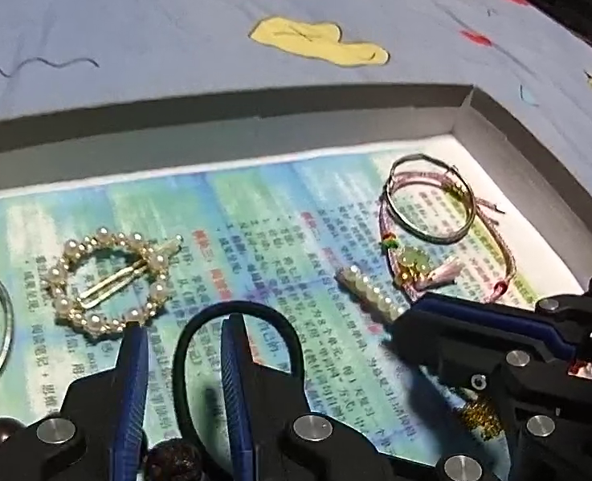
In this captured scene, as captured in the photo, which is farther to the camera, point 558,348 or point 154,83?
point 154,83

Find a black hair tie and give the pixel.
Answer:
(276,323)

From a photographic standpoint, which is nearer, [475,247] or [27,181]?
[27,181]

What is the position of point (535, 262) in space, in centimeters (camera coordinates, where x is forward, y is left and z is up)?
(22.0, -11.7, -1.2)

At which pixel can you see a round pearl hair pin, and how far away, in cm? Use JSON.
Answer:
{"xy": [108, 283], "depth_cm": 15.3}

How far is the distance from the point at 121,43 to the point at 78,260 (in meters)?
0.166

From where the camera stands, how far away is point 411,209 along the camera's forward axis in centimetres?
22.1

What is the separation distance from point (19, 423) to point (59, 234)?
7.3 cm

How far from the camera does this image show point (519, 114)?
0.350 m

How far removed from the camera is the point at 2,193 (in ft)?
0.526

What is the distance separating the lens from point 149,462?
11.3 centimetres

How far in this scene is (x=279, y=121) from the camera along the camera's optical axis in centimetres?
20.8

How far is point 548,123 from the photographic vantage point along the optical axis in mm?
359

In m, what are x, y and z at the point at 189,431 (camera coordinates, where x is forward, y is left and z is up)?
(0.129, 0.028, -0.054)

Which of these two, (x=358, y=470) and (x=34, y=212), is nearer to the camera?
(x=358, y=470)

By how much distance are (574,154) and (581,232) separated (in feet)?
0.495

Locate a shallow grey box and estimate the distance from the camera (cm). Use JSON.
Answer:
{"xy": [188, 122], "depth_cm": 18.5}

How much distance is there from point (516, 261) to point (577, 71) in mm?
458

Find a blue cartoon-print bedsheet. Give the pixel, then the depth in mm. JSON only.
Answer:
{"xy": [108, 22], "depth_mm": 281}

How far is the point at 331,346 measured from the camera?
0.163m

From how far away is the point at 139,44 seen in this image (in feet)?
0.877
